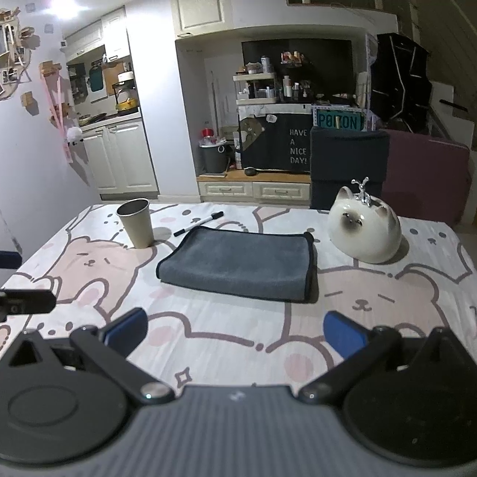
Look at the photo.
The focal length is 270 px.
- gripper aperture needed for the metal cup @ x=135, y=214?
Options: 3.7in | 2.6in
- 2.6in
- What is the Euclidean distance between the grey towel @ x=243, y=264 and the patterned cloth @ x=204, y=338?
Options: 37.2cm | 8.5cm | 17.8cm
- 17.8cm
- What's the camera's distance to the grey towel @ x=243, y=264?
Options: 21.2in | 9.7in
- 21.2in
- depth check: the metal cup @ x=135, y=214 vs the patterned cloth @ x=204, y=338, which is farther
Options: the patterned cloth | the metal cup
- the metal cup
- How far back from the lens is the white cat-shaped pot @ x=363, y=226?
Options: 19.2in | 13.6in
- 19.2in
